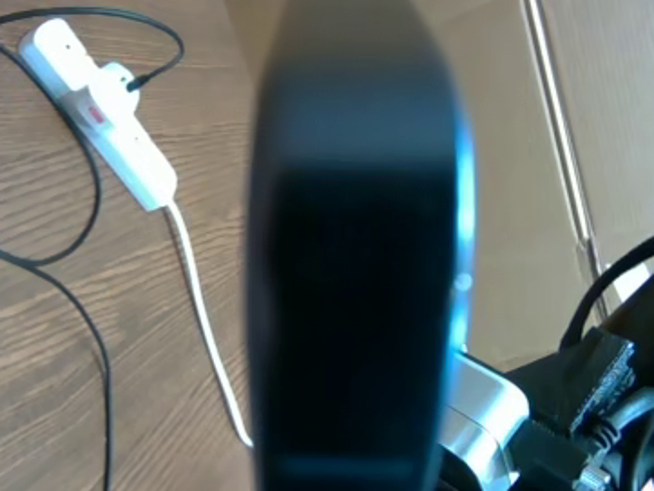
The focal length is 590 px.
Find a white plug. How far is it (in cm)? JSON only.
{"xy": [89, 87], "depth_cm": 54.4}
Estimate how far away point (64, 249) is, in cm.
54.0
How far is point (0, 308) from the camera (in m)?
0.468
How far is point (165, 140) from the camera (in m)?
0.726
